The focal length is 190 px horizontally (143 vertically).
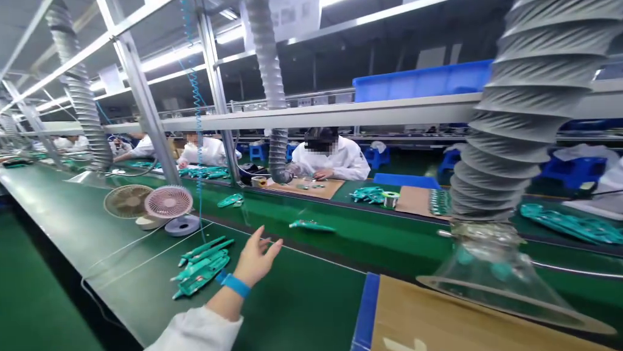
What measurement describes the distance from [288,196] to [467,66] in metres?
0.785

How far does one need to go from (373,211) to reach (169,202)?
29.12 inches

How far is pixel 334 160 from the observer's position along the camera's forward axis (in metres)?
1.277

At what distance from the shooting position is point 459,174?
350mm

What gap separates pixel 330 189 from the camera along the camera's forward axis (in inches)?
40.74

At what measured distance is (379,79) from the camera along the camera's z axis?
16.95 inches

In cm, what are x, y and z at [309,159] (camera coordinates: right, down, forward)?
(-2.1, -14.7, 130.9)

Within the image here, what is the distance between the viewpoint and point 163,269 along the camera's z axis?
471 millimetres

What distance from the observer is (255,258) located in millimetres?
343

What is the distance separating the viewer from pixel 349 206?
33.47 inches

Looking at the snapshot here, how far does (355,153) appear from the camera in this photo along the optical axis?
1.271 m

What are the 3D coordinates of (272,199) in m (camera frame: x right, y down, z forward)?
(-0.212, 0.170, 1.001)

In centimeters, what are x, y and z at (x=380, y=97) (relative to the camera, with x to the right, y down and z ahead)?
(14.8, -23.1, 45.3)

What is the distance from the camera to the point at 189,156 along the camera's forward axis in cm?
172.8
